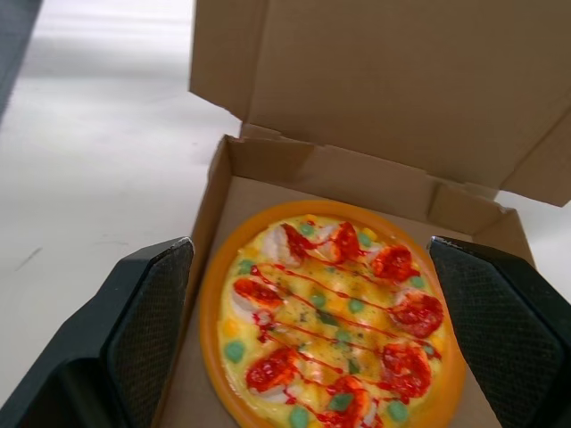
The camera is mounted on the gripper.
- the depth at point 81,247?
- Approx. 8.7 in.
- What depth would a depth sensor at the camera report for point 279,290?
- Approx. 8.2 in.
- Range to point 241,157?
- Approx. 9.9 in.
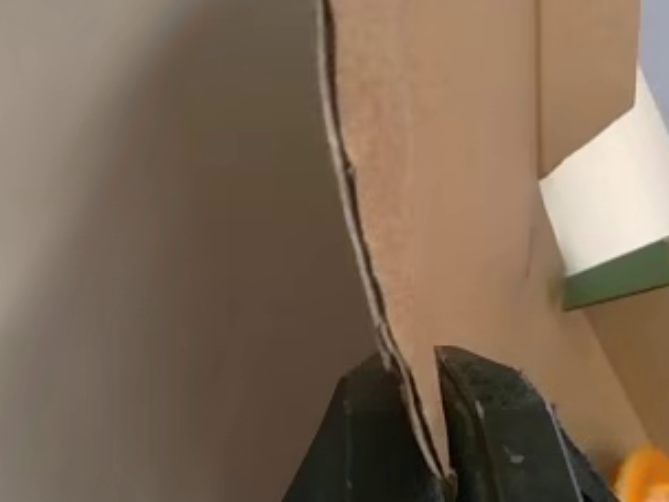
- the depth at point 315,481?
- Approx. 2.6 in.
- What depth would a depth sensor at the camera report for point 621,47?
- Approx. 11.1 in.
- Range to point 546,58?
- Approx. 10.5 in.
